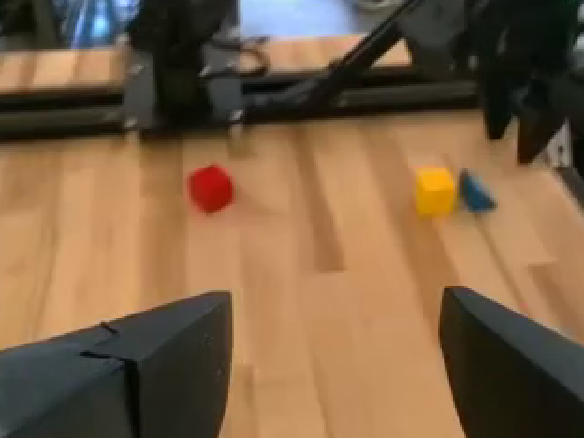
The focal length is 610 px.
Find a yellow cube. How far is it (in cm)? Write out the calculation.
Location: (433, 178)
Endpoints: (436, 169), (436, 216)
Span in pixels = 216 - 169 = 47 px
Physical span ≈ 4.3 cm
Depth = focal length · physical span / span in pixels = 610 · 4.3 / 47 = 55.8 cm
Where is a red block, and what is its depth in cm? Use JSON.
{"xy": [208, 180], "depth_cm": 54.7}
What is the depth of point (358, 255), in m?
0.52
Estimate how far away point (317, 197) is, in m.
0.57
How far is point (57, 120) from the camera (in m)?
0.64
